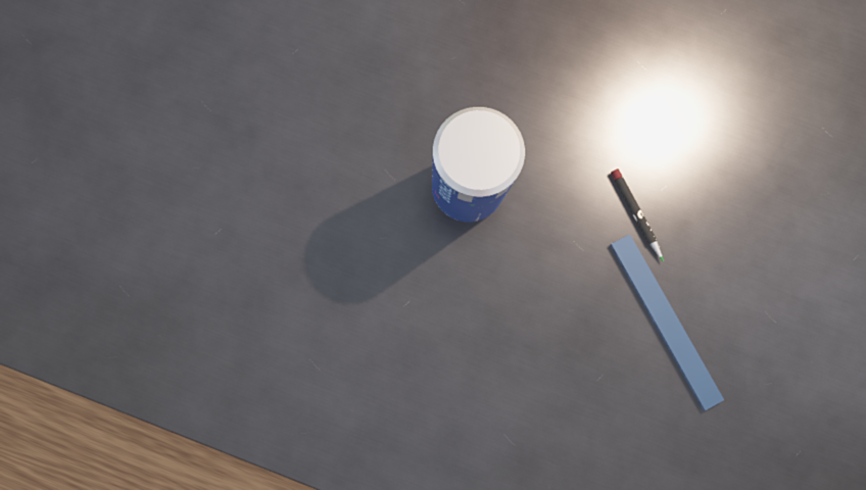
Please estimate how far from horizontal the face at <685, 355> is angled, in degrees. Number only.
0
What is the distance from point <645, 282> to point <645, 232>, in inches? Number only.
1.8
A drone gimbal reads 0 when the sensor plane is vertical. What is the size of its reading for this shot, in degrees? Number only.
83
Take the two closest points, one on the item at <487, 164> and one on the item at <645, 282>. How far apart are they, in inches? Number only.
4.2
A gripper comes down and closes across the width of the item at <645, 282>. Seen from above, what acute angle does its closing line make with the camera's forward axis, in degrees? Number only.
62
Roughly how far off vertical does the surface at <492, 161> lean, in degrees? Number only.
90
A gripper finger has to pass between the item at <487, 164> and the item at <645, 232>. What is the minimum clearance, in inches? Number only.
3.8
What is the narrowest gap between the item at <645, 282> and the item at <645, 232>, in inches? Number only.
0.4
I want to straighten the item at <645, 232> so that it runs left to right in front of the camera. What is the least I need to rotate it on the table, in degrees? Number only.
64
